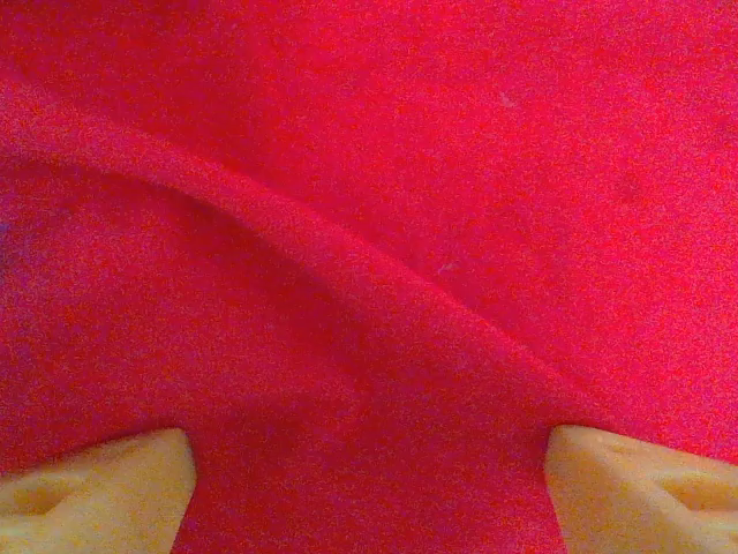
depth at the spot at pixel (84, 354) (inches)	3
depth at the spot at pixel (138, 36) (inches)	3
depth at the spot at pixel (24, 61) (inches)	3
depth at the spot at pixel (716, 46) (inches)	4
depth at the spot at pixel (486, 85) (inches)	4
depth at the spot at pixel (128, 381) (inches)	3
